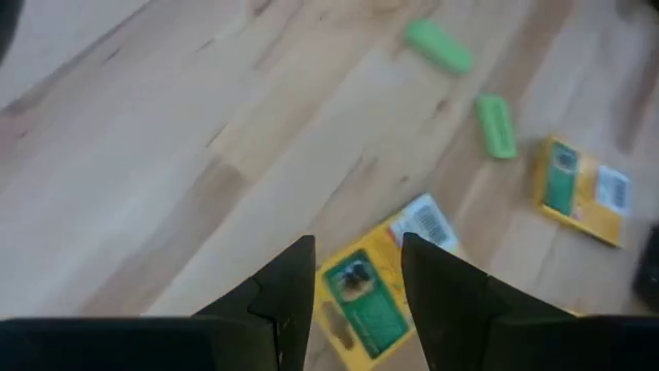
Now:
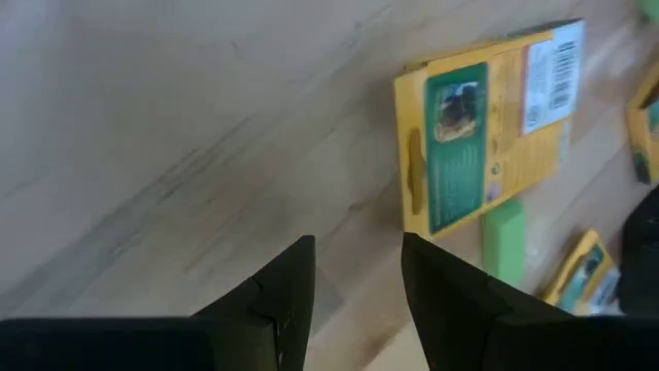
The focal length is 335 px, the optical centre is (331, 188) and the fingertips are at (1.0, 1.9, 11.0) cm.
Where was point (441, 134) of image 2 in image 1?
[348, 296]
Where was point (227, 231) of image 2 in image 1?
out of view
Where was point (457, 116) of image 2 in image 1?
[355, 282]
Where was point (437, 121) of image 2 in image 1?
[341, 290]
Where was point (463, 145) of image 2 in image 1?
[369, 296]
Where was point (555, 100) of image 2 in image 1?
[439, 239]
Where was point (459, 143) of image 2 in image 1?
[365, 296]
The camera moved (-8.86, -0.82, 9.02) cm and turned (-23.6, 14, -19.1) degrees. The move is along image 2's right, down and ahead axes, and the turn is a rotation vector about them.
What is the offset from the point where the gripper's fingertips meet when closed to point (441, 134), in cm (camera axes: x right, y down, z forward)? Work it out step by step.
Same point in image 1: (348, 296)
Lens distortion: small
Corrected for the turn = (348, 296) rotated by (23.6, -14, 19.1) degrees = (254, 143)
Parallax in x = 254 - 441 = -187 px
Pixels from centre = 254 - 331 = -77 px
Depth = (focal length × move right - pixels from centre × move ahead) / parallax = (335 × (-8.86) - (-77) × 9.02) / (-187) = (-2968.1 - (-694.54)) / (-187) = -2273.56 / (-187) = 12.2 cm
Right of the camera = (x - centre x) × depth / focal length = (441 - 331) × 12.2 / 335 = 4.0 cm
Down from the camera = (y - centre y) × depth / focal length = (134 - 188) × 12.2 / 335 = -2.0 cm
From the fingertips = (right, down, depth) - fingertips = (4.0, -2.0, 12.2) - (1.0, 1.9, 11.0) = (3.0, -3.9, 1.2) cm
Between the fingers? no
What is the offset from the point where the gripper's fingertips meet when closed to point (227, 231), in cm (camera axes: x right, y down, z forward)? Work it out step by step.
Same point in image 1: out of view, so can't triangulate
Estimated depth ≈ 10.1 cm
Right of the camera = (x - centre x) × depth / focal length = (227 - 331) × 10.1 / 335 = -3.1 cm
Down from the camera = (y - centre y) × depth / focal length = (231 - 188) × 10.1 / 335 = 1.3 cm
From the fingertips = (right, down, depth) - fingertips = (-3.1, 1.3, 10.1) - (1.0, 1.9, 11.0) = (-4.1, -0.6, -0.9) cm
Between the fingers? maybe
